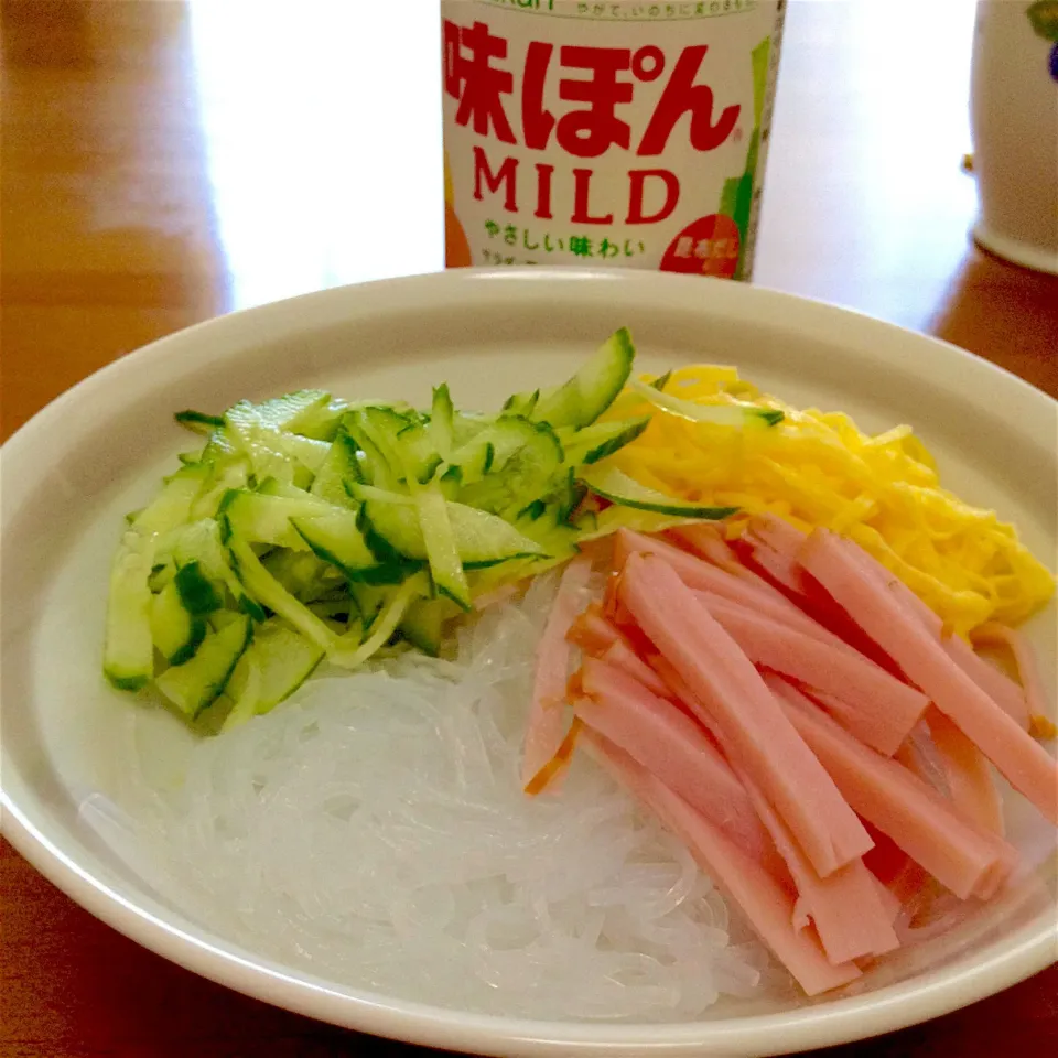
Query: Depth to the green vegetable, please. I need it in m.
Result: 0.277
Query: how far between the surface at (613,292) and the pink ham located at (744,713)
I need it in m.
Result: 0.131
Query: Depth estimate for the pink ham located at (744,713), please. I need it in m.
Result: 0.247
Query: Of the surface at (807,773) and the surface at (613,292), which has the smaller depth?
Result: surface at (807,773)
